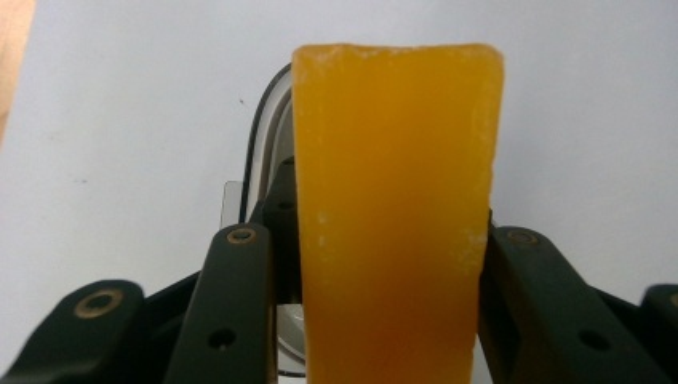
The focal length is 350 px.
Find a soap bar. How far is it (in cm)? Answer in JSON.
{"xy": [397, 106], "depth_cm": 6.6}
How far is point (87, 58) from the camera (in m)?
0.194
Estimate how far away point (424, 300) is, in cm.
7.4
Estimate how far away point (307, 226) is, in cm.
7.3
